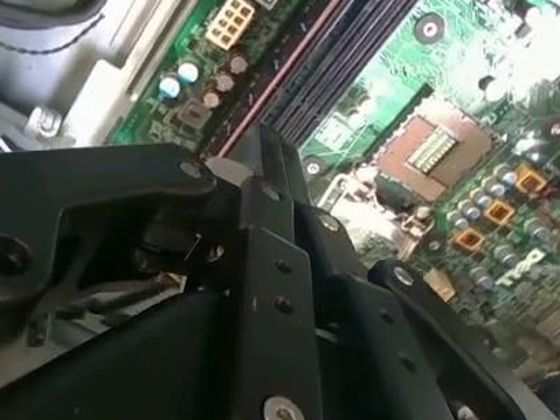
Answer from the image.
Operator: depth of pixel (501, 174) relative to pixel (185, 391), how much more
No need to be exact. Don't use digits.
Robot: seven inches
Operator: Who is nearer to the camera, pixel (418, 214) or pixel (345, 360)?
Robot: pixel (345, 360)
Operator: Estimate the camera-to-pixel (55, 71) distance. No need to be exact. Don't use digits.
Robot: nine inches
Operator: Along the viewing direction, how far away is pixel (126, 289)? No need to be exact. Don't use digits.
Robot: four inches
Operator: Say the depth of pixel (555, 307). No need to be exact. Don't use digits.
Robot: twelve inches
